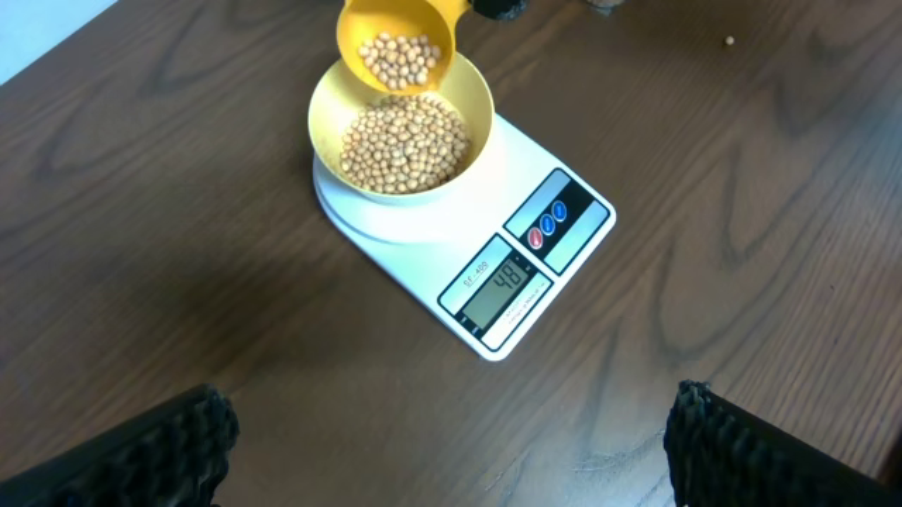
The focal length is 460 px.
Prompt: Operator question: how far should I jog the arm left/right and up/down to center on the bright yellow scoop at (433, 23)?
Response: Left 1.2 cm, up 7.6 cm.

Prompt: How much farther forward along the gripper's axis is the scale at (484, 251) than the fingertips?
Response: 22.5 cm.

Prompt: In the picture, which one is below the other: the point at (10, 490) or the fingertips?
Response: The point at (10, 490).

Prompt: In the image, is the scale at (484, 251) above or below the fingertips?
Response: Above.

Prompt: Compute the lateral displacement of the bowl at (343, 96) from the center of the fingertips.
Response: Left 7.8 cm.

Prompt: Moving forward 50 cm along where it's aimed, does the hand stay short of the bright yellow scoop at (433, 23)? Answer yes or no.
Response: No.

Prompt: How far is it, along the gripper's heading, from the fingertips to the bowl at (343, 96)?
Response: 26.3 cm.

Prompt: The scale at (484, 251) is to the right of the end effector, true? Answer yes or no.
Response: Yes.

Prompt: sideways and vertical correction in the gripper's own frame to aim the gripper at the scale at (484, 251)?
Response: Right 2.1 cm, down 7.0 cm.

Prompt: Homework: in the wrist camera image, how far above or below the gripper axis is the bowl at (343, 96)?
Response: Up 3.1 cm.

